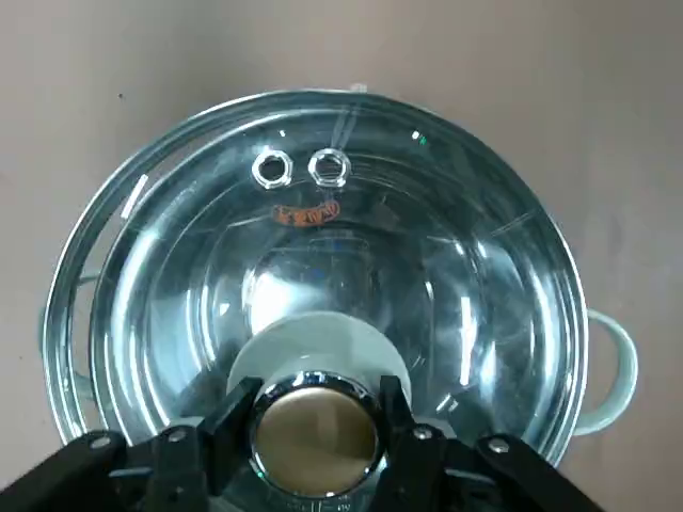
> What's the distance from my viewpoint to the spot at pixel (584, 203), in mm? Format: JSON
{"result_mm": 323}
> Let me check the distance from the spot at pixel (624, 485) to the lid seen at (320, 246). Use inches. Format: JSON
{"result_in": 13.3}
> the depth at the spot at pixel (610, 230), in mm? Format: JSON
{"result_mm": 325}
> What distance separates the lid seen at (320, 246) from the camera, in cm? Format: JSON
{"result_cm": 25.6}
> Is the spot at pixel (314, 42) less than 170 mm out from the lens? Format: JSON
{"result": false}
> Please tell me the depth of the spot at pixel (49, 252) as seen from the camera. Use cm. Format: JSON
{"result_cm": 32.8}
